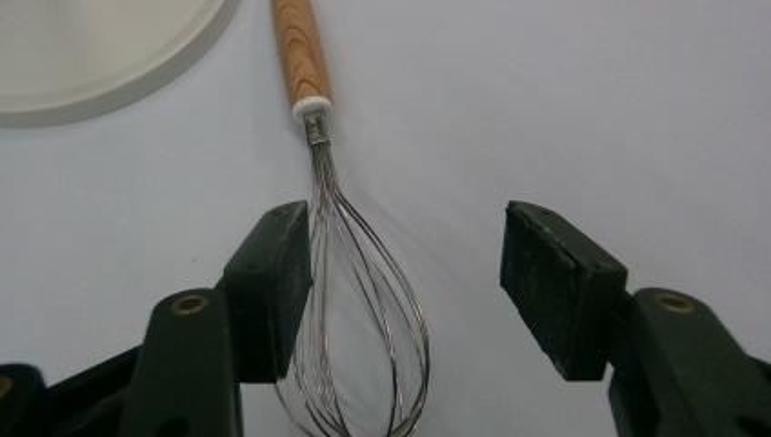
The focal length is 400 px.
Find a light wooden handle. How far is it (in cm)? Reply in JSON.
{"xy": [300, 51], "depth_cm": 20.0}
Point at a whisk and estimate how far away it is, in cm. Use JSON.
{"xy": [344, 237], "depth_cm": 18.6}
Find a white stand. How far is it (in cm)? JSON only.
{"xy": [91, 51], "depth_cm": 21.3}
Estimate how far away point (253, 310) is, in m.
0.072
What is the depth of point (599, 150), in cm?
20.3
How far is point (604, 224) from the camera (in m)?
0.188
